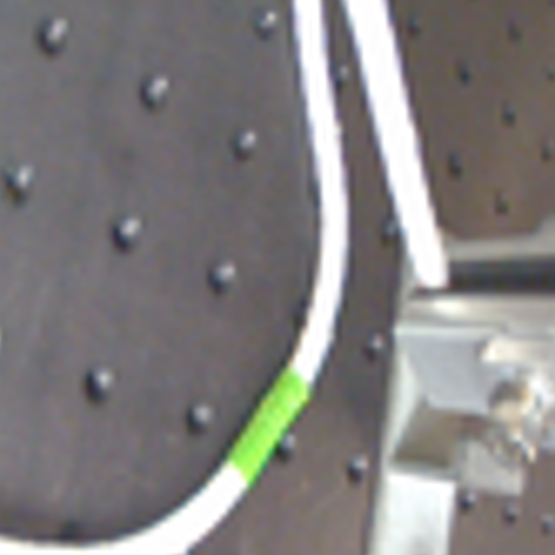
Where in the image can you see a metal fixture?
(478, 397)

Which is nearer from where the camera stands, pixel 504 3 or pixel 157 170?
pixel 157 170

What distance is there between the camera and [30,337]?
0.429 feet

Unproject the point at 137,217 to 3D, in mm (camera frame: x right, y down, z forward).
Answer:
(-30, -10, 146)

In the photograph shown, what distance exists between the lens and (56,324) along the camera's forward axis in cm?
13.4

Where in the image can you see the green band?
(270, 431)

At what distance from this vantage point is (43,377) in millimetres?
132

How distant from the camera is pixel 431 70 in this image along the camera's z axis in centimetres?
20.4

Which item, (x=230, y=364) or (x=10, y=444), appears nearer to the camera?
(x=10, y=444)

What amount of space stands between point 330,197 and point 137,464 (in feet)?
0.222

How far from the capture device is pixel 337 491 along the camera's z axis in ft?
0.575

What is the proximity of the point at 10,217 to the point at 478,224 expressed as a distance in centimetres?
14.3

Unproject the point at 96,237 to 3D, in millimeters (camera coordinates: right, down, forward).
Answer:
(-37, -6, 140)

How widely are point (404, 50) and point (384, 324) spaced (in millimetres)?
60

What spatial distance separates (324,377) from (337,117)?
0.051 metres

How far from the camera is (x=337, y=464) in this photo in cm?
17.6

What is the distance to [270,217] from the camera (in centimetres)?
16.6

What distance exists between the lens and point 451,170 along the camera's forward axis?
0.212m

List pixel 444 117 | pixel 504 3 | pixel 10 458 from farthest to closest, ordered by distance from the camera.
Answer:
1. pixel 504 3
2. pixel 444 117
3. pixel 10 458
